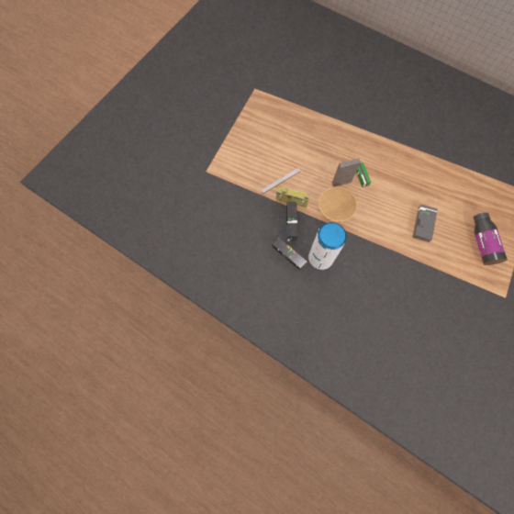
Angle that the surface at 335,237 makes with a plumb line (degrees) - 90°
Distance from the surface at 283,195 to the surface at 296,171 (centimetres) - 9 cm
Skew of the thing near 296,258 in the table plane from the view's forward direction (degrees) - 46°
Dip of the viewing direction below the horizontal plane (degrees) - 72°
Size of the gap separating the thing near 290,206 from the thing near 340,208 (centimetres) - 5 cm
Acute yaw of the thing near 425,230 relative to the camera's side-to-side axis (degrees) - 72°
